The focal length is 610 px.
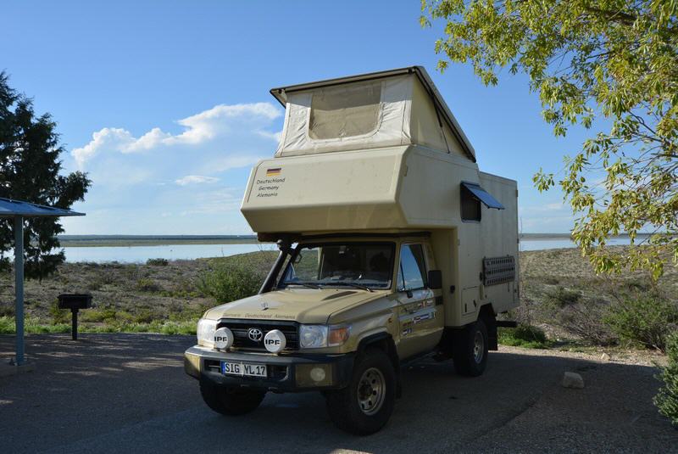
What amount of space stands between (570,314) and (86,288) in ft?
84.7

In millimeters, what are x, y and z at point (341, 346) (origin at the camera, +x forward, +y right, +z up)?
(5984, 21, -1174)

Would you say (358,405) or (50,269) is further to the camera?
(50,269)

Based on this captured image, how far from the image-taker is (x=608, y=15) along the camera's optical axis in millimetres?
7996

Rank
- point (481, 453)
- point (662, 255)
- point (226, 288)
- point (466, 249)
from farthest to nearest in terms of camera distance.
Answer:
point (226, 288) → point (466, 249) → point (662, 255) → point (481, 453)

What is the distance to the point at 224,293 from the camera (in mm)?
18984

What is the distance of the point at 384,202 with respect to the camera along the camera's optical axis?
22.4ft

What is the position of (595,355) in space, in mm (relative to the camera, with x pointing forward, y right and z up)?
(11109, 4676, -2334)

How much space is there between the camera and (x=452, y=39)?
34.1ft

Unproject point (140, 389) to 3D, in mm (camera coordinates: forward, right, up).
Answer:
(8594, -2804, -2284)

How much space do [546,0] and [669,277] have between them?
21342 millimetres

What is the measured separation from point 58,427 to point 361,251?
3986 mm

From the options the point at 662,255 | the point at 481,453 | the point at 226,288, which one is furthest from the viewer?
the point at 226,288

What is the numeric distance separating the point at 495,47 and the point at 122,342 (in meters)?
9.65

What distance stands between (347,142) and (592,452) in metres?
4.52

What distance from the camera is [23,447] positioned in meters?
6.09

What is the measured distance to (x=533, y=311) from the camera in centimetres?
1717

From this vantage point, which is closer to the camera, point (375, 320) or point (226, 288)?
point (375, 320)

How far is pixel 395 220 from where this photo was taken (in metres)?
6.88

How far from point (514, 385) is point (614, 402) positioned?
4.58 ft

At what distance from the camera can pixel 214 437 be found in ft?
20.8

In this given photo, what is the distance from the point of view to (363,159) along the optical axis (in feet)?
23.5

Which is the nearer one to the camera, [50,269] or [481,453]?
[481,453]
